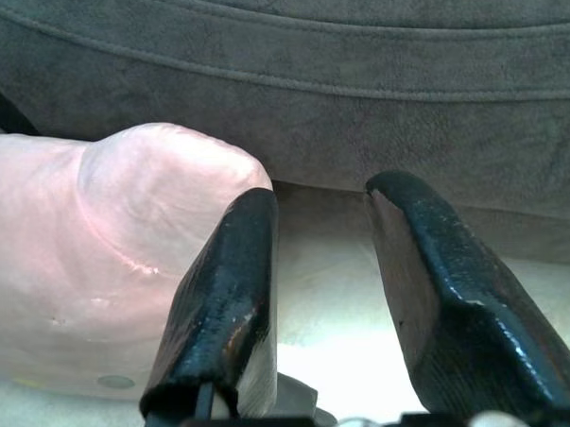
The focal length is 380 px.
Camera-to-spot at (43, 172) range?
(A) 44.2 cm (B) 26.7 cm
B
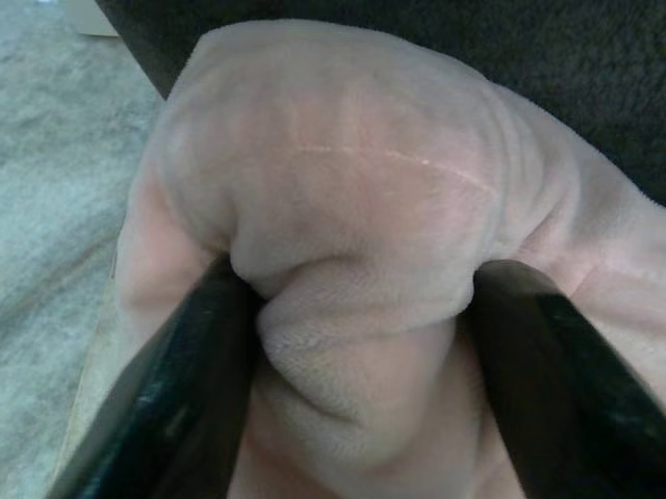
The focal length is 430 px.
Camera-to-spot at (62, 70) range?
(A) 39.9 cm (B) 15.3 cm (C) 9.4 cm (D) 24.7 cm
A
